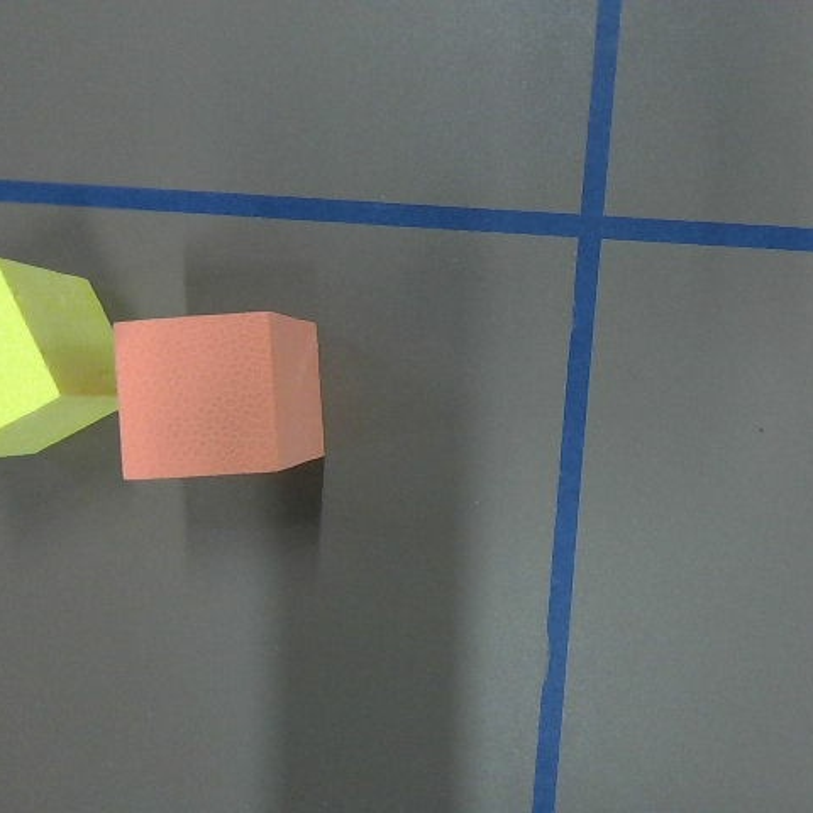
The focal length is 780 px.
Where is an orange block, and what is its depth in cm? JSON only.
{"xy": [217, 395], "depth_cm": 29.3}
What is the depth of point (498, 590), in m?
0.35
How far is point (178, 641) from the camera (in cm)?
36.2
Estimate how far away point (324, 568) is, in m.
0.36
